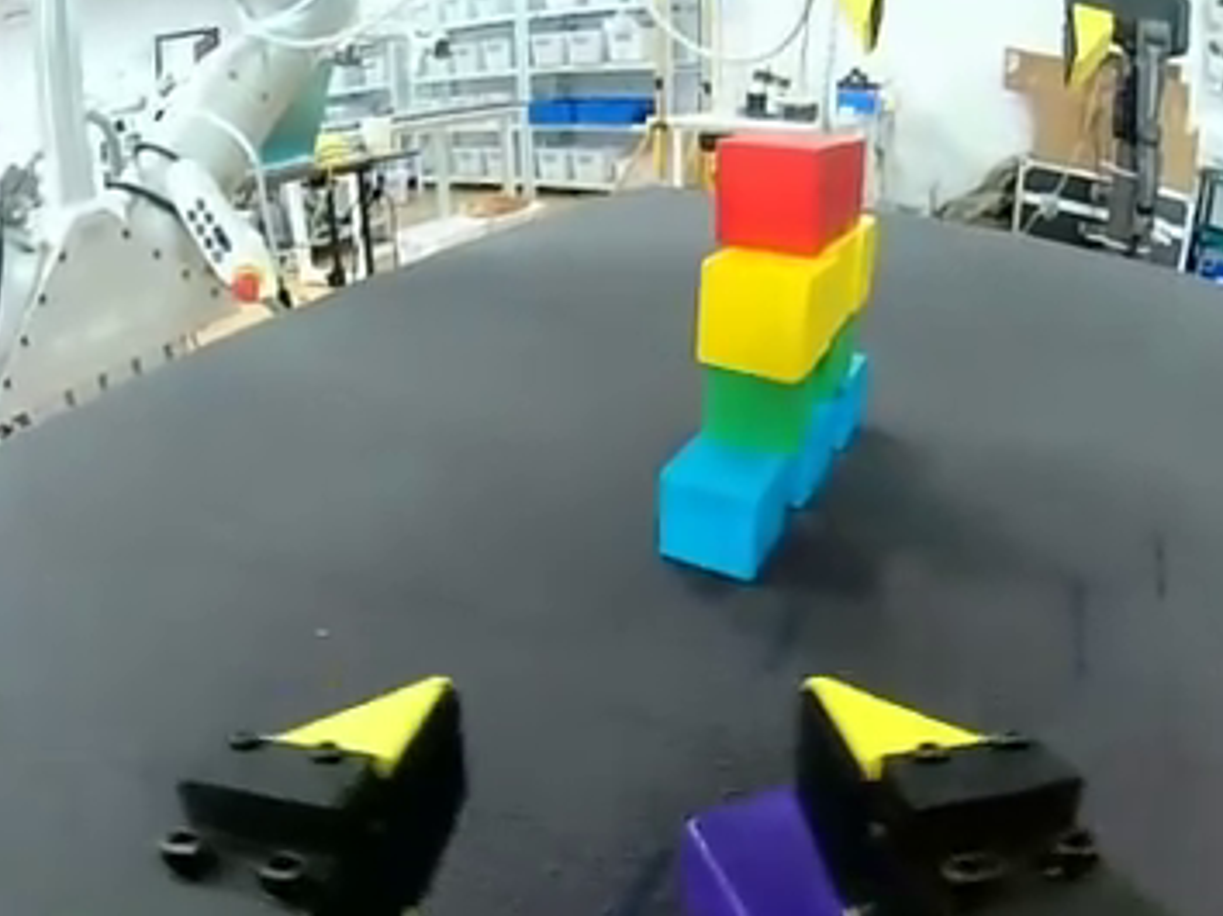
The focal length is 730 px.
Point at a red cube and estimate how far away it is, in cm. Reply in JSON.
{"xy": [789, 184], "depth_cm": 18.5}
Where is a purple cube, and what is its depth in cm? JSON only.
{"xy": [758, 893], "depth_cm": 9.6}
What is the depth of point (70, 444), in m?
0.276
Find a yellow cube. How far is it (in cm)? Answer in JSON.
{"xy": [765, 316], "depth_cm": 18.8}
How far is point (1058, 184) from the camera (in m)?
3.158
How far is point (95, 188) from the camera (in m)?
0.496
